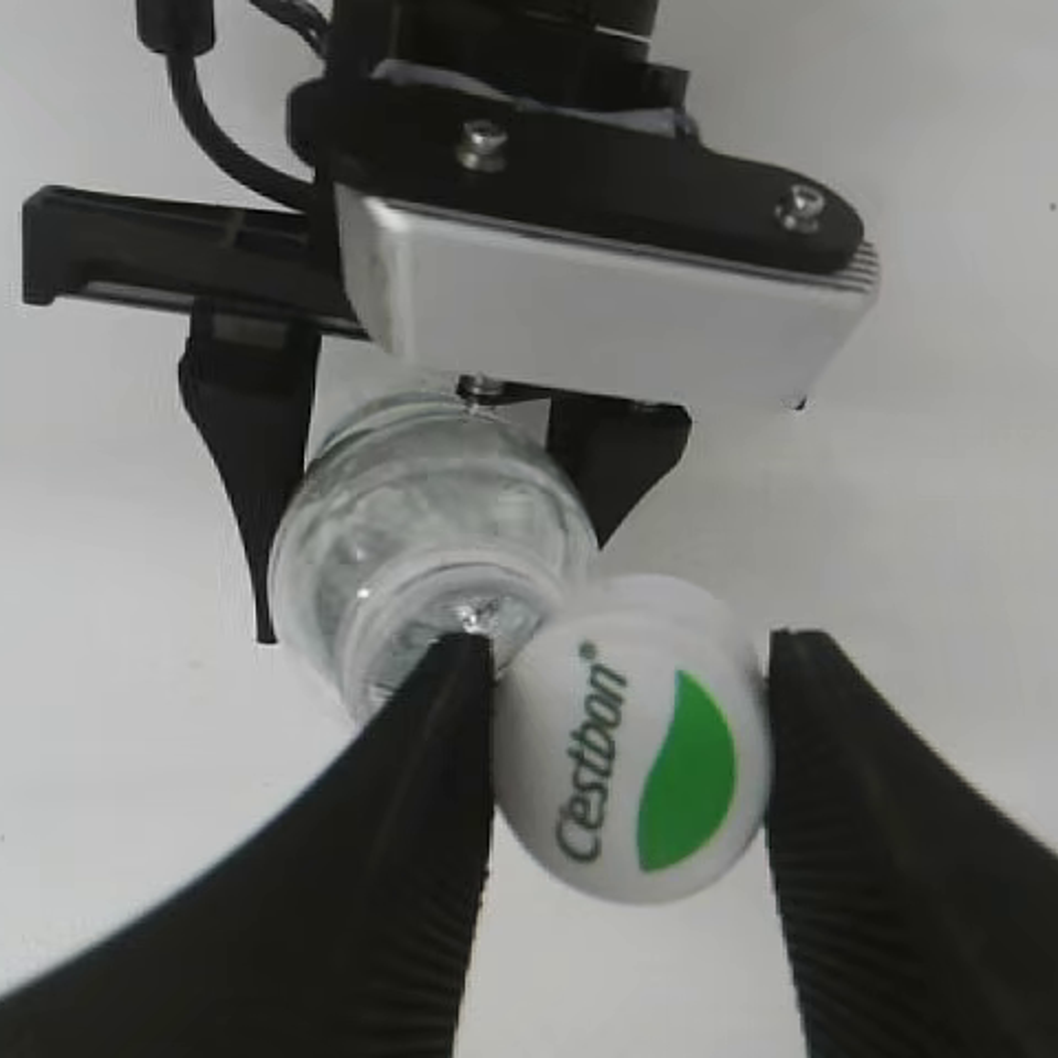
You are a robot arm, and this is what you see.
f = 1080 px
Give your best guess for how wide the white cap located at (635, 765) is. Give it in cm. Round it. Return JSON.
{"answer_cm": 3}
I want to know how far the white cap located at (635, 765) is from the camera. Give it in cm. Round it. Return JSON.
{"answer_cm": 11}
